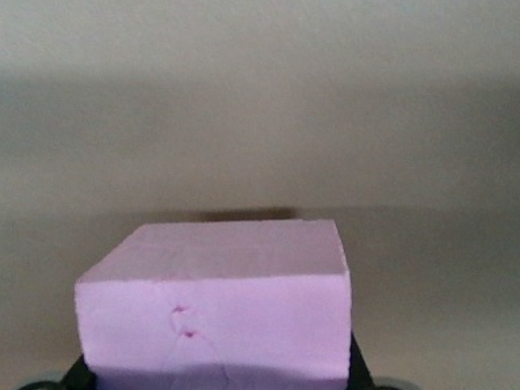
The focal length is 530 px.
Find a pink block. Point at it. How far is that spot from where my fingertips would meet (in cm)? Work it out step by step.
Where the fingertips would meet: at (228, 362), depth ≈ 16.4 cm
Pink block: at (217, 324), depth ≈ 11.1 cm
Forward = object depth - fingertip depth = 11.1 - 16.4 = -5.3 cm
Right of the fingertips ≈ 0.1 cm
Down from the fingertips ≈ -2.8 cm
Total distance = √(forward² + right² + down²) = √((-5.3)² + 0.1² + (-2.8)²) = 6.0 cm
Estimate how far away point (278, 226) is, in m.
0.153
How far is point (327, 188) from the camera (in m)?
0.199
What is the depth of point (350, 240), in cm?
20.5
